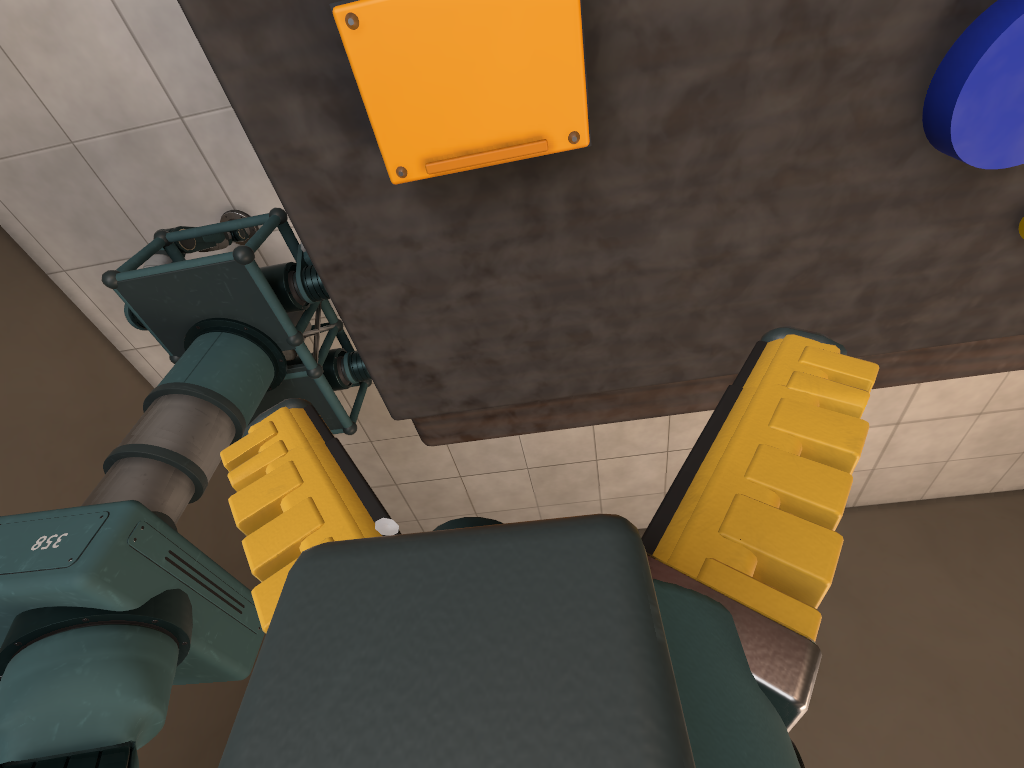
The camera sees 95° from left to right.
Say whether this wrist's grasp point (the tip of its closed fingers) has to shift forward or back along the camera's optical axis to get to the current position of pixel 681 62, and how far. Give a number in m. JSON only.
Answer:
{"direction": "forward", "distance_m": 0.281}

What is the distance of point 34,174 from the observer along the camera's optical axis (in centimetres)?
121.1

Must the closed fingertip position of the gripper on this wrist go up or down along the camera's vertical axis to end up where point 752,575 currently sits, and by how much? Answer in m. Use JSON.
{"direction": "down", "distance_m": 0.024}

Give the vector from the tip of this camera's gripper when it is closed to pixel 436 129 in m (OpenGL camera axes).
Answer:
(-0.067, 0.215, -0.256)

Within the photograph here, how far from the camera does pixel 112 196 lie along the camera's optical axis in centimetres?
125.0

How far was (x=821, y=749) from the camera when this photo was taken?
5.445 ft

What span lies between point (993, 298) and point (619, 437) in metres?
1.389

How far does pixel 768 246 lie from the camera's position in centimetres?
52.7

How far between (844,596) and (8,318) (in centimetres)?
308.1

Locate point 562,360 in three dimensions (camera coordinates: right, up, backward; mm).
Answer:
(68, 32, -635)

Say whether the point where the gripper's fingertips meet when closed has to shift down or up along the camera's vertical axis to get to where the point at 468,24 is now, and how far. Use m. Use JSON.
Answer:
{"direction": "up", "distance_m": 0.266}

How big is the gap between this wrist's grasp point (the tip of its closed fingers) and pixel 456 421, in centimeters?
66.6

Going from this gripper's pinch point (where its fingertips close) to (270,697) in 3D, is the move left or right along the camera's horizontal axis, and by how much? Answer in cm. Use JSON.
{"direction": "left", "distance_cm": 2.2}

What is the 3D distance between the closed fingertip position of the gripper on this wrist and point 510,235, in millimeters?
421

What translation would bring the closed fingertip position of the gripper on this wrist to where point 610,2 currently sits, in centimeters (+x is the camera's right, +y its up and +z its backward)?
(7.5, 31.7, -25.3)

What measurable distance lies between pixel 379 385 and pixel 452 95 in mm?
398

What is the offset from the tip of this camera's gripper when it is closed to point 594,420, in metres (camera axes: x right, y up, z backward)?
(0.133, -0.055, -0.658)

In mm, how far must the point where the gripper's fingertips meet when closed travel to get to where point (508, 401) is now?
557

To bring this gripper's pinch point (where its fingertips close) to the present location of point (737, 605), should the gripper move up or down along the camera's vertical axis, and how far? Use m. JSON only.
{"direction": "down", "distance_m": 0.025}

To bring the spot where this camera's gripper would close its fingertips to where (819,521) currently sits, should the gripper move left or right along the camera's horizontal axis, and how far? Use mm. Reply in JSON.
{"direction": "right", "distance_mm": 46}
